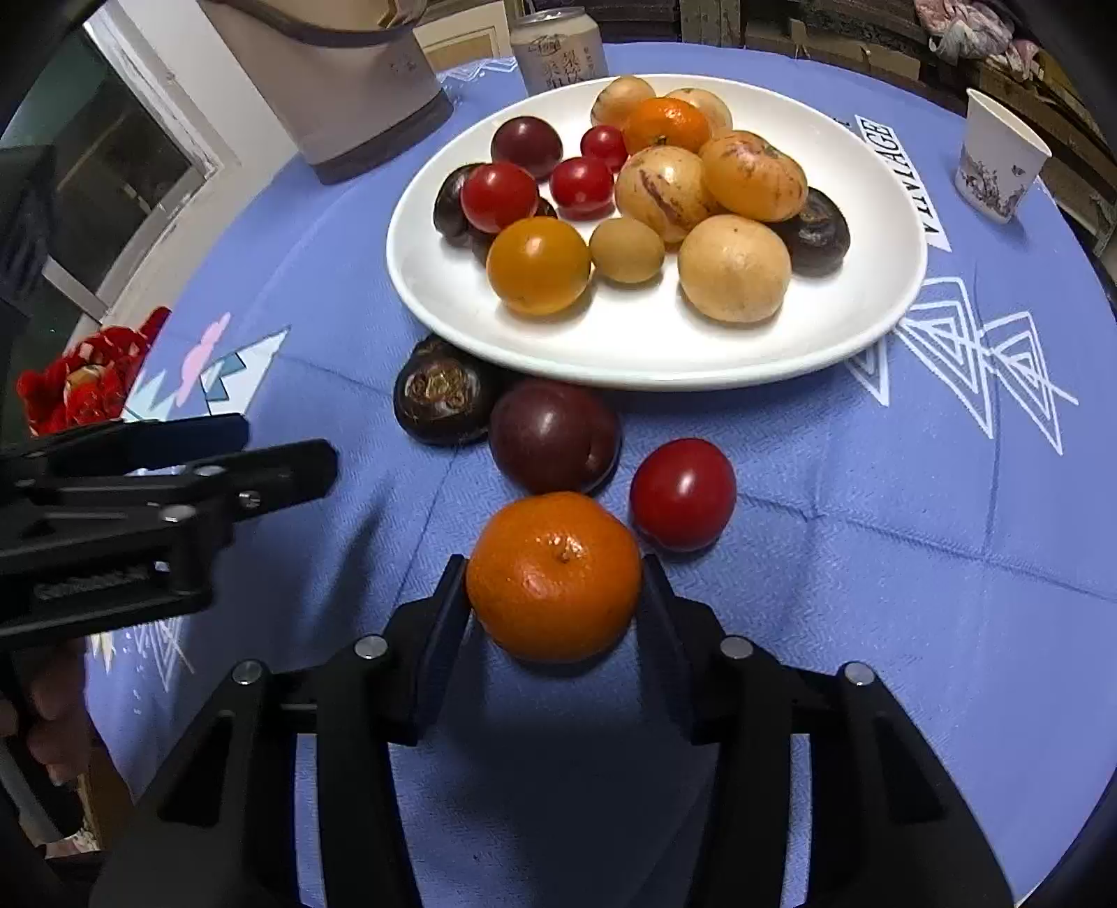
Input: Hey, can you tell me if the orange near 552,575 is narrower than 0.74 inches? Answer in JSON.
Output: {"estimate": false}
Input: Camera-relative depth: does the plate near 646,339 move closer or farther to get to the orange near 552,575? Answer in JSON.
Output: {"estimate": "closer"}
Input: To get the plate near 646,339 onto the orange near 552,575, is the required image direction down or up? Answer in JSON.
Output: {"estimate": "down"}
